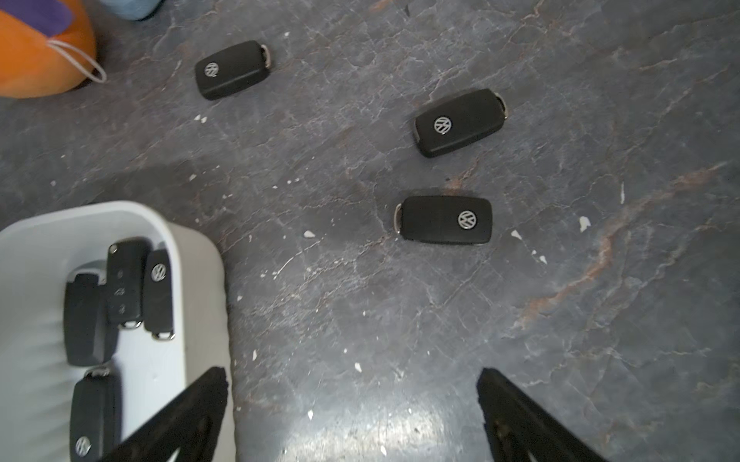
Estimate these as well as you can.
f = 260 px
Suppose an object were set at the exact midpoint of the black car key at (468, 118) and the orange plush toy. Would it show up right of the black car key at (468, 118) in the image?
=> no
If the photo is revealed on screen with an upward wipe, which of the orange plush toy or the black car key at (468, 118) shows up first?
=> the black car key
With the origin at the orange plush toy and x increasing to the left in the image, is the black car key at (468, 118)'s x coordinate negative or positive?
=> negative
